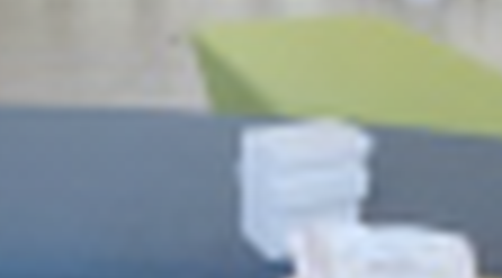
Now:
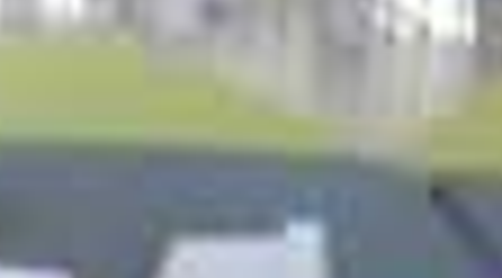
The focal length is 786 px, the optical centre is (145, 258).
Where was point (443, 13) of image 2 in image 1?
out of view
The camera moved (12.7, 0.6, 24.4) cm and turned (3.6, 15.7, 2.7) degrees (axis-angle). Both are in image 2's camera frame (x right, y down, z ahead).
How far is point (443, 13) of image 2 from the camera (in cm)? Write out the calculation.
Match in image 1: out of view, so can't triangulate
Estimated depth ≈ 478.9 cm
